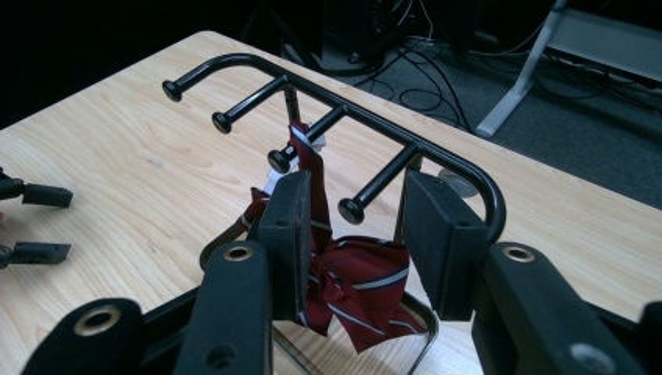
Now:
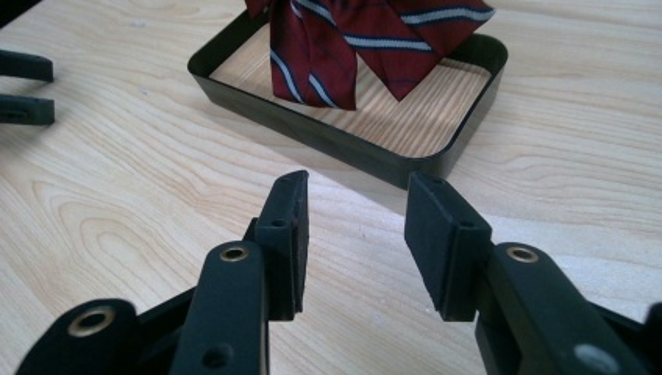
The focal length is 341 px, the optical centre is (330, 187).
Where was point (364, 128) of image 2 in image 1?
[330, 357]
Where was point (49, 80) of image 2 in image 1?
[65, 206]
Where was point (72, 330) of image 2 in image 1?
on the gripper
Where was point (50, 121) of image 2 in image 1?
[62, 259]
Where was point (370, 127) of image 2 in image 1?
[335, 357]
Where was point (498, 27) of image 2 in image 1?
hidden
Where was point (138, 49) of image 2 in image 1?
[152, 193]
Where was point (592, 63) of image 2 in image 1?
hidden
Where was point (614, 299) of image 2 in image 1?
out of view
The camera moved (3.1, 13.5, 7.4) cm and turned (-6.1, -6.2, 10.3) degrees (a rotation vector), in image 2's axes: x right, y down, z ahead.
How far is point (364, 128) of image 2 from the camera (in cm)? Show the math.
In image 1: (330, 357)
Lens distortion: small
Corrected for the turn = (330, 357) rotated by (6.1, 6.2, -10.3) degrees = (392, 310)
Parallax in y = 310 − 128 = 182 px
Pixels from centre = 310 − 187 = 123 px
Depth = (focal length × move down − pixels from centre × move ahead) ÷ parallax = (341 × 13.5 − 123 × 7.4) ÷ 182 = (4603.5 − 910.2) ÷ 182 = 3693.3 ÷ 182 = 20.3 cm
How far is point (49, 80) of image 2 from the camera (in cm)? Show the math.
In image 1: (65, 206)
Lens distortion: small
Corrected for the turn = (65, 206) rotated by (6.1, 6.2, -10.3) degrees = (125, 210)
Parallax in y = 210 − 80 = 130 px
Pixels from centre = 210 − 187 = 23 px
Depth = (focal length × move down − pixels from centre × move ahead) ÷ parallax = (341 × 13.5 − 23 × 7.4) ÷ 130 = (4603.5 − 170.2) ÷ 130 = 4433.3 ÷ 130 = 34.1 cm
